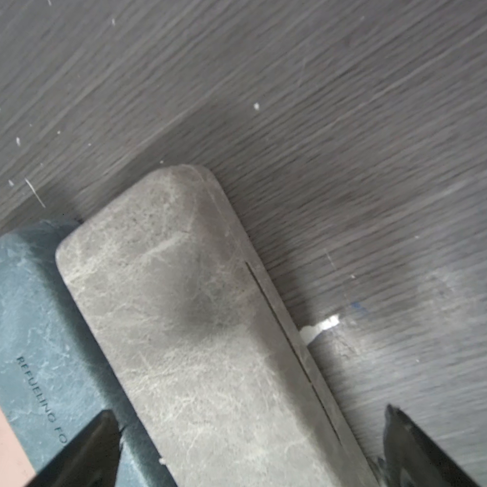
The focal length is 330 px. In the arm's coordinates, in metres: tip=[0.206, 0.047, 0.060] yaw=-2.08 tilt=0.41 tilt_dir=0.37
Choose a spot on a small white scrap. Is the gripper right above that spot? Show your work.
Small white scrap: pixel (308, 331)
Going straight down, the gripper lands at: (279, 385)
Offset right in the picture ~ 0.004 m
Offset up in the picture ~ 0.003 m
Picture right, in the arm's axes = (cos(yaw), sin(yaw)) = (cos(-2.08), sin(-2.08)) = (-0.487, -0.873)
Picture up, in the arm's axes = (-sin(yaw), cos(yaw)) = (0.873, -0.487)
Move = offset right * picture right + offset up * picture up = 0.004 * (-0.487, -0.873) + 0.003 * (0.873, -0.487) = (0.001, -0.005) m
Goal = tip + move = (0.206, 0.047) + (0.001, -0.005) = (0.207, 0.042) m
Distance to move = sqrt(0.001**2 + (-0.005)**2) = 0.005 m
Lined up (within 0.02 m)? 0.005 < 0.02, so yes
